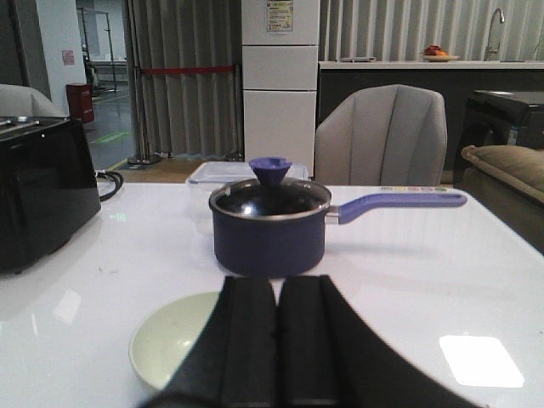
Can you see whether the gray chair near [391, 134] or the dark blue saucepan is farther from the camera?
The gray chair is further.
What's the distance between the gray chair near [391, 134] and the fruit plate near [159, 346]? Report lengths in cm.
Best guess: 135.3 centimetres.
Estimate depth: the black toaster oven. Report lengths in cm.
It's 59.5 centimetres away.
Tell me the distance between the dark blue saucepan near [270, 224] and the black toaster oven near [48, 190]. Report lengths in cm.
roughly 32.4 centimetres
